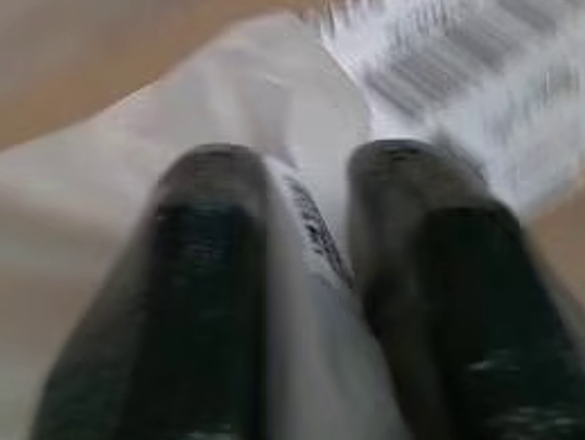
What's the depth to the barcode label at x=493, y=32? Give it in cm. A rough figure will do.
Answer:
Roughly 14 cm.
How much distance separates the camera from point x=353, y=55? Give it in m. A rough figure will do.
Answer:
Close to 0.14 m.
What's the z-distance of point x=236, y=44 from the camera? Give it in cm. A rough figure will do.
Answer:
I'd estimate 14 cm.
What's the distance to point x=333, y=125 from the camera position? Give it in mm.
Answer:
Around 133 mm.
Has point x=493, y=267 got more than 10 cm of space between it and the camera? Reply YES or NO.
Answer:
NO
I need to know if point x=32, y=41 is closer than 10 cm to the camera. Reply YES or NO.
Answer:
NO
